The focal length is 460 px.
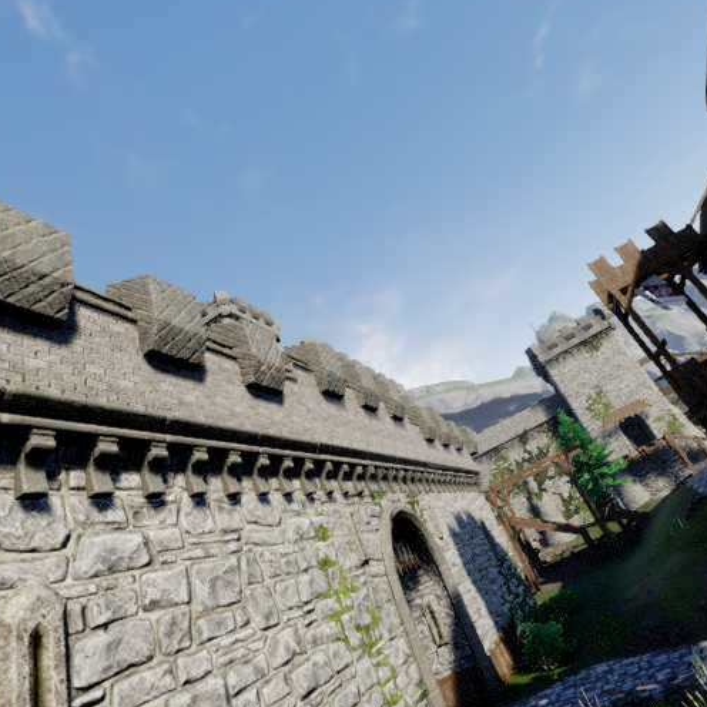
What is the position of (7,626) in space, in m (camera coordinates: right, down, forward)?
(-3.89, 3.06, 5.56)

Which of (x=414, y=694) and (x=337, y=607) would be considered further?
(x=414, y=694)

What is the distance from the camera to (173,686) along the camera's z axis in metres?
6.92

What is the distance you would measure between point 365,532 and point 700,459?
5335 centimetres

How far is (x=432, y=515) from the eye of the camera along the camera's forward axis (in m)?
19.7

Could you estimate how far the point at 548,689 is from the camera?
579 inches

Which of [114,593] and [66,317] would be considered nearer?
[114,593]

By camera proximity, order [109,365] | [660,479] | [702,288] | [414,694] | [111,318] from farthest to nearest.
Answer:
[660,479] > [702,288] > [414,694] > [111,318] > [109,365]

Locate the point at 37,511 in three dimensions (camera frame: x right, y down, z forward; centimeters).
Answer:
(-425, 210, 653)

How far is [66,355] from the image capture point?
752 centimetres

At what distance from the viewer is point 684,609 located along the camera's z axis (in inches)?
585

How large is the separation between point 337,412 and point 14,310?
10.1 m

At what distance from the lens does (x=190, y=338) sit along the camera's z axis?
9.81 m

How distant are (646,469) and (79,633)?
61.2 m

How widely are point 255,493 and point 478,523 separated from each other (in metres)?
19.2

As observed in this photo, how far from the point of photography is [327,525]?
41.2ft

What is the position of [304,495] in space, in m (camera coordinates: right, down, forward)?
(-1.25, 3.69, 12.33)

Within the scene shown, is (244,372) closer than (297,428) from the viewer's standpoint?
Yes

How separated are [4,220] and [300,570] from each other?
28.8 feet

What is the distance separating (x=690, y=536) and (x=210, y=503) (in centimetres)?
2130

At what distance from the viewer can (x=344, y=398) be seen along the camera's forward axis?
16.9 metres

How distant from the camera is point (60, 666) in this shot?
227 inches

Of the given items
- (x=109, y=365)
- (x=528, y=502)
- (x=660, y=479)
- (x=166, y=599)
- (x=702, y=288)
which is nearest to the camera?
(x=166, y=599)
